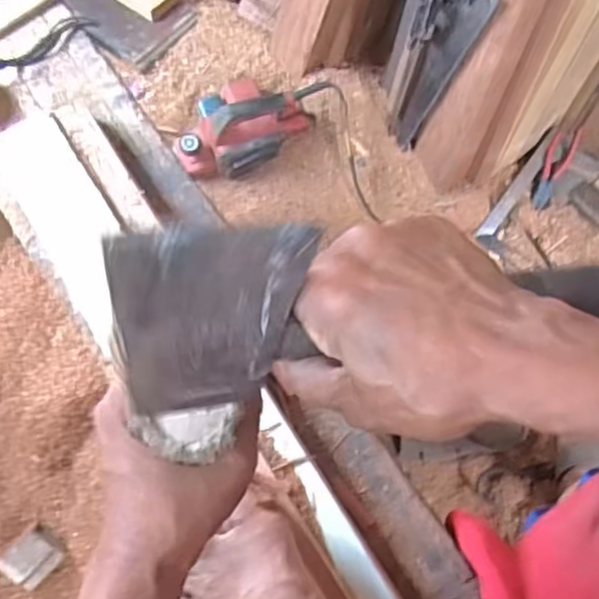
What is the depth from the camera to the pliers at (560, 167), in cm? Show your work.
Edges: (578, 129), (536, 209)
Physical size parallel to the image plane ≈ 17.8 cm
Apparent size = √((578 − 536)² + (209 − 129)²) = 90 px
Focal length ≈ 690 px
Depth = focal length × physical size / apparent size = 690 × 17.8 / 90 = 136.5 cm
